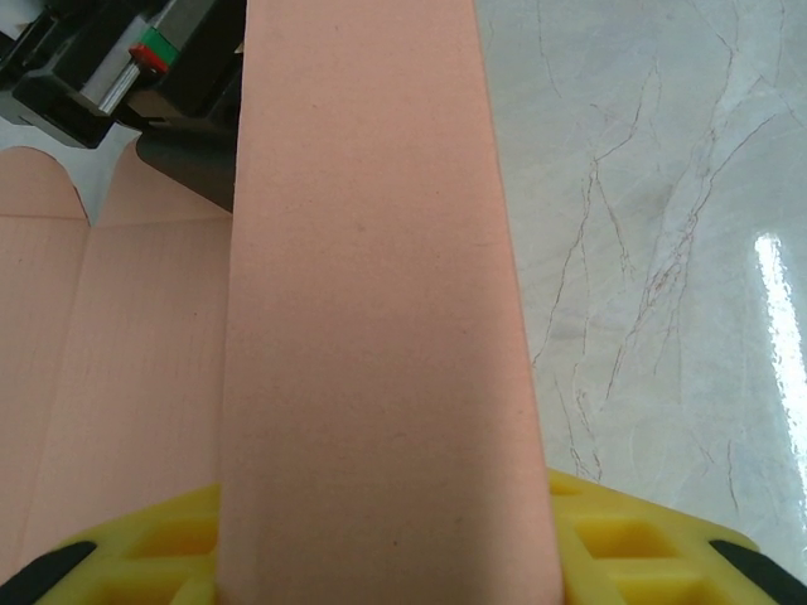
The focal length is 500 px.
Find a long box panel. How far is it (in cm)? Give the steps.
Pixel: (378, 315)
Endpoints: (230, 302), (520, 302)
Apparent span = 520 - 230 = 290 px
True span ≈ 3.9 cm
Depth = focal length × true span / apparent span = 500 × 3.9 / 290 = 6.7 cm
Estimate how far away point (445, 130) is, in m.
0.075
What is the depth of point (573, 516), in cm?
6.6
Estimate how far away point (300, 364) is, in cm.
6.4
